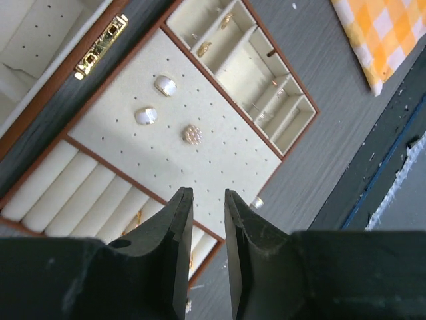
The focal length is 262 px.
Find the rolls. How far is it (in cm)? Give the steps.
Position in the image: (79, 193)
Opposite edges: (71, 197), (88, 210)
Apparent size = √((88 - 71)² + (210 - 197)²) = 21 px
Actual size ≈ 1.3 cm
Depth = focal length × actual size / apparent size = 262 × 1.3 / 21 = 16.2 cm
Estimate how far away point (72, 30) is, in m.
0.155
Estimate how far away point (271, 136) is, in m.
0.229
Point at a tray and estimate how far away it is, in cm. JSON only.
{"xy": [223, 164], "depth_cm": 21.1}
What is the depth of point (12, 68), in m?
0.147
